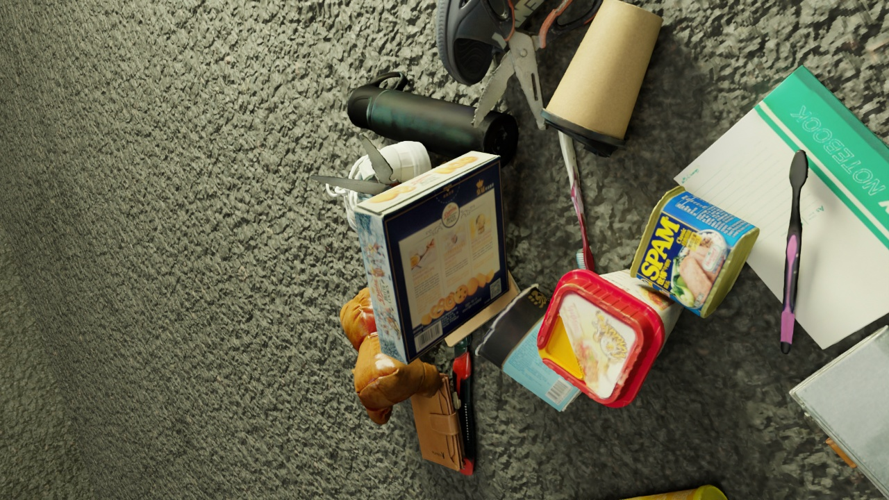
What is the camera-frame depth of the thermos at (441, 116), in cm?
80.9
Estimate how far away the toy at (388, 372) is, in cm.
89.5
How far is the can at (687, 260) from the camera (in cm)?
61.3
